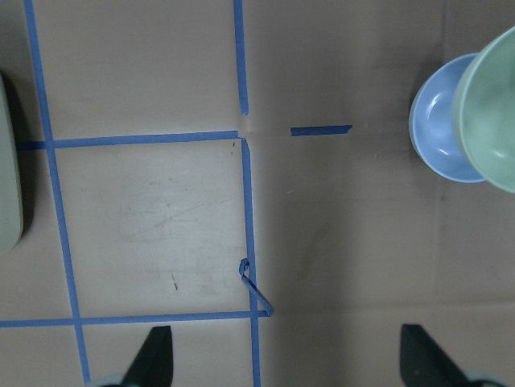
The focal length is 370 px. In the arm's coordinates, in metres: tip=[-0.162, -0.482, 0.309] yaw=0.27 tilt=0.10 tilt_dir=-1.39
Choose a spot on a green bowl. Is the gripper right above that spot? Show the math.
Green bowl: pixel (484, 102)
Going straight down, the gripper lands at: (271, 190)
Offset right in the image ≈ 0.212 m
Offset up in the image ≈ 0.102 m
Image right, in the arm's axes = (cos(yaw), sin(yaw)) = (cos(0.27), sin(0.27)) = (0.964, 0.267)
Image up, in the arm's axes = (-sin(yaw), cos(yaw)) = (-0.267, 0.964)
Move = offset right * image right + offset up * image up = 0.212 * (0.964, 0.267) + 0.102 * (-0.267, 0.964) = (0.177, 0.155) m
Target = tip + move = (-0.162, -0.482) + (0.177, 0.155) = (0.015, -0.327) m
Distance to move = sqrt(0.177^2 + 0.155^2) = 0.235 m
Lined up (within 0.02 m)? 0.235 >= 0.02, so no
